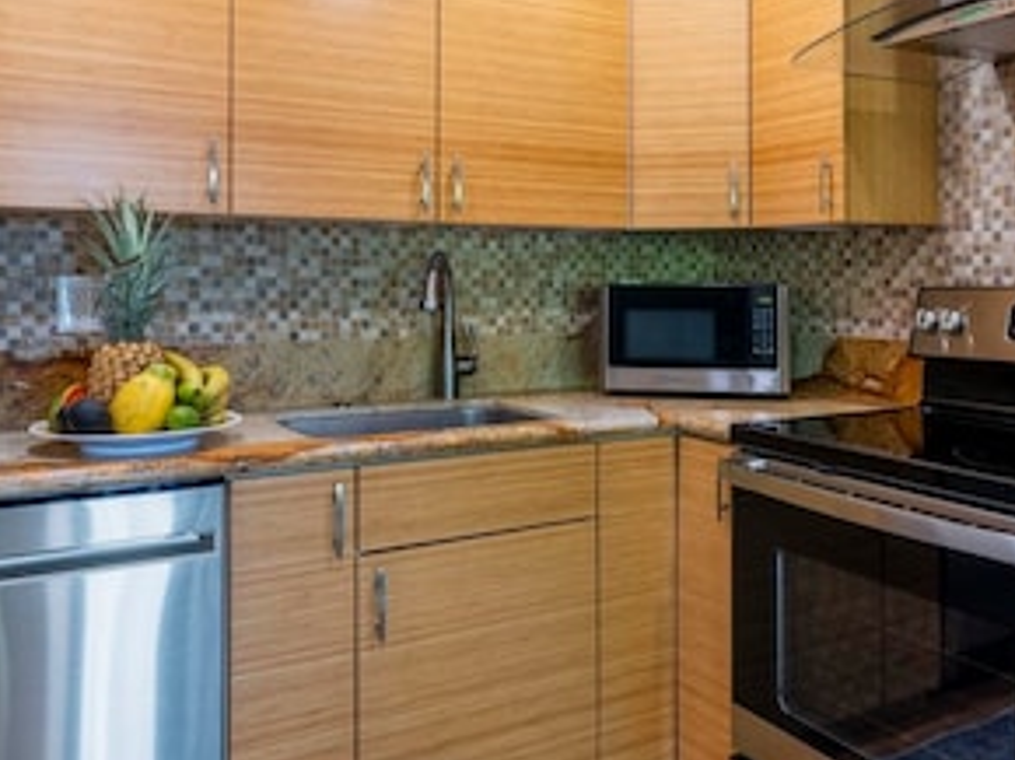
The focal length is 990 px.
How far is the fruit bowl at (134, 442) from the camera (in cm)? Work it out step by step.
Opposite edges: (27, 434), (241, 424)
Real size ~ 38.2 cm
Apparent size = sqrt((241 - 27)**2 + (434 - 424)**2) = 214 px
Distance = focal length * real size / apparent size = 990 * 38.2 / 214 = 176.7 cm
